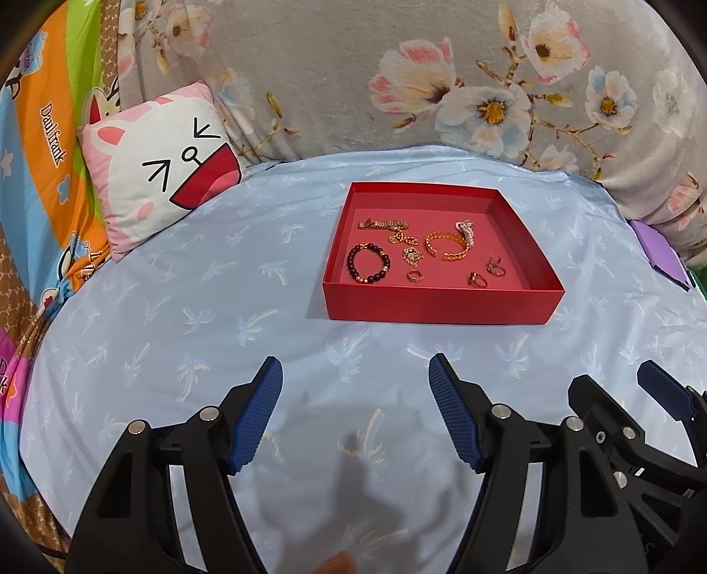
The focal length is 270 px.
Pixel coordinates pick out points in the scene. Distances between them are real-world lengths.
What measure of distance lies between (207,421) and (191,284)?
316 millimetres

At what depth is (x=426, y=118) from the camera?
19.38 inches

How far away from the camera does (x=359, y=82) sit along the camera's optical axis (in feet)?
1.462

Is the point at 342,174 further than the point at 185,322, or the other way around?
the point at 342,174

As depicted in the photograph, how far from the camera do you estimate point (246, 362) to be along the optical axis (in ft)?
0.780

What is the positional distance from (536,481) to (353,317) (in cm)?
22.9

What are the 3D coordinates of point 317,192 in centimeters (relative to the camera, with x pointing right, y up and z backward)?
(-6.7, 17.6, -48.4)

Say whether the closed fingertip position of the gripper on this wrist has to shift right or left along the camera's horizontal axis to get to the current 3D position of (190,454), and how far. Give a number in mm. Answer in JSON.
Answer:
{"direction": "left", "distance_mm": 44}

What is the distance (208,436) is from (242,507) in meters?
0.148

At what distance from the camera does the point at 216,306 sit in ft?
0.963

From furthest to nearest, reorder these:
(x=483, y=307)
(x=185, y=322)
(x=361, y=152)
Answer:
(x=361, y=152)
(x=185, y=322)
(x=483, y=307)

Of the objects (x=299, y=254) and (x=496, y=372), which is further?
(x=299, y=254)

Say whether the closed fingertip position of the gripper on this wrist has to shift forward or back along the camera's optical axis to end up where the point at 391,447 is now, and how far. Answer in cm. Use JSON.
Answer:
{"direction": "forward", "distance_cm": 4.7}

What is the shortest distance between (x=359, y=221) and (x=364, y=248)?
7.4 cm

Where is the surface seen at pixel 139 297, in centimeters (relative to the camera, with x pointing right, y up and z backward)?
(-31.6, -1.6, -31.1)

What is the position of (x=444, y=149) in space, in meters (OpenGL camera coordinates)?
(0.206, 0.311, -0.535)

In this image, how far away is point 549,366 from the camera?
20.9cm

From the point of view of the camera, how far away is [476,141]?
0.510 meters

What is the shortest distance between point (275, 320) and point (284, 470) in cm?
15.3

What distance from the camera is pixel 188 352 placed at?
0.245 m

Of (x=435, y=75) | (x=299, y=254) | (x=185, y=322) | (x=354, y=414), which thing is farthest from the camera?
(x=435, y=75)

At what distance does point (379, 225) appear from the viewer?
38.8cm

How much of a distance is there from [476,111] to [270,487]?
679 mm

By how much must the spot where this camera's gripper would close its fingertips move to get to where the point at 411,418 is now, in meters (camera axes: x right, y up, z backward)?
(0.046, -0.069, -0.064)

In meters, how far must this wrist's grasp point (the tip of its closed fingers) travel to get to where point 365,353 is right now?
0.114

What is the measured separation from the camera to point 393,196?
0.419 m

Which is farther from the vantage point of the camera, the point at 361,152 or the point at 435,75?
the point at 361,152
